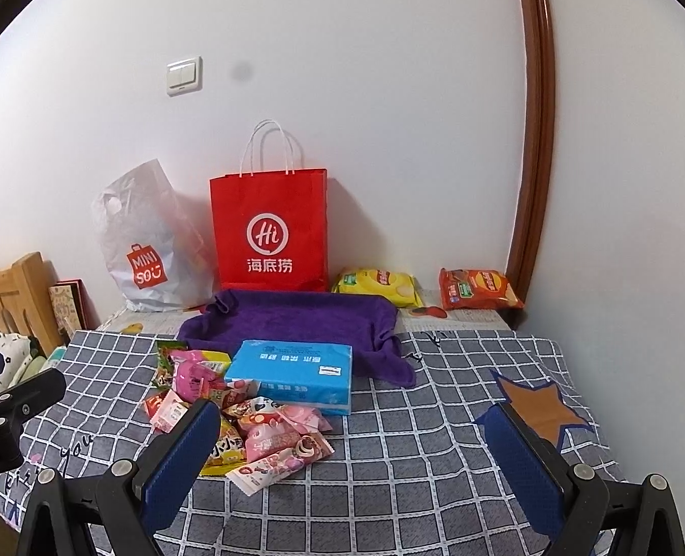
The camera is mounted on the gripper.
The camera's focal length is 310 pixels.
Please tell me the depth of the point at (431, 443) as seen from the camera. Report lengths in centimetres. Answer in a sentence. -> In this image, the depth of the point at (431, 443) is roughly 32.0 cm.
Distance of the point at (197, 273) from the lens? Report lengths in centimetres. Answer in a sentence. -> From the viewpoint of this photo, the point at (197, 273) is 61.5 cm away.
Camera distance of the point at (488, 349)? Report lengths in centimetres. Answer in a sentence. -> The z-distance from the camera to the point at (488, 349) is 49.8 cm.
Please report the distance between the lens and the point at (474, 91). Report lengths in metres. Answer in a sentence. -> Measured from the camera, the point at (474, 91) is 0.559 m away.
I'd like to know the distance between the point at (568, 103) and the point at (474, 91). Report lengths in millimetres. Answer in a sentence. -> A string stretched from the point at (568, 103) to the point at (474, 91) would measure 214 mm.
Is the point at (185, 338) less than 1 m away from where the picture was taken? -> yes
